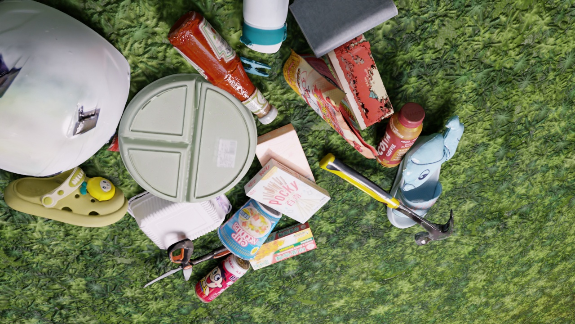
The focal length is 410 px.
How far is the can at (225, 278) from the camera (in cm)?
93.6
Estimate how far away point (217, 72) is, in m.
0.605
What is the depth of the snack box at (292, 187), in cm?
80.8
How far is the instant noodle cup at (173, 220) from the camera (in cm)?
79.4
